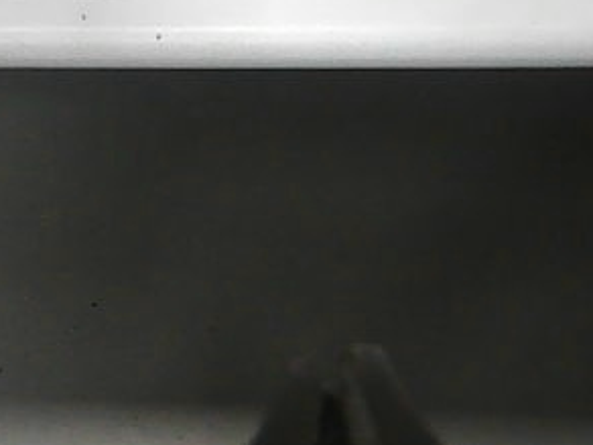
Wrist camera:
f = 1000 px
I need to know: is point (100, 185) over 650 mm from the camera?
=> Yes.
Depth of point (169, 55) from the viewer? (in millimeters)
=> 401
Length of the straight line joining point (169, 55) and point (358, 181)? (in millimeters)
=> 718
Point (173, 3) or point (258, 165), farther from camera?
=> point (258, 165)
